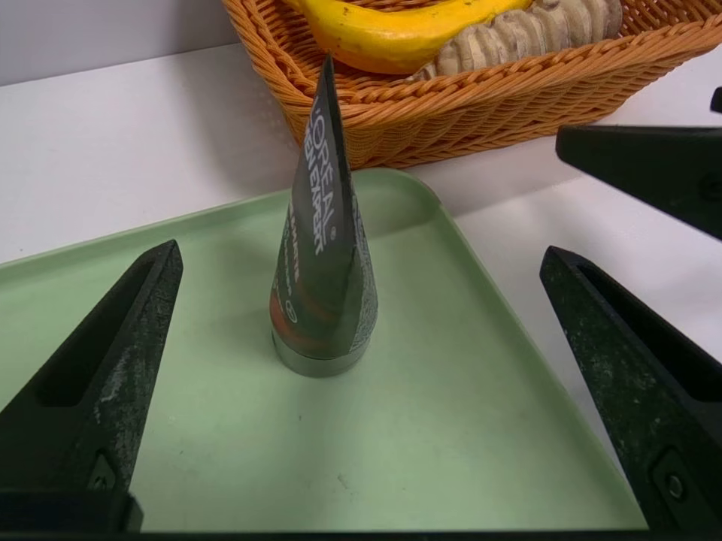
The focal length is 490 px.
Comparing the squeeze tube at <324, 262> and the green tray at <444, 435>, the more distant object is the green tray.
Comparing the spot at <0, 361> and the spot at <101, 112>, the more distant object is the spot at <101, 112>.
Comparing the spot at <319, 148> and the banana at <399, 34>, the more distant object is the banana at <399, 34>.
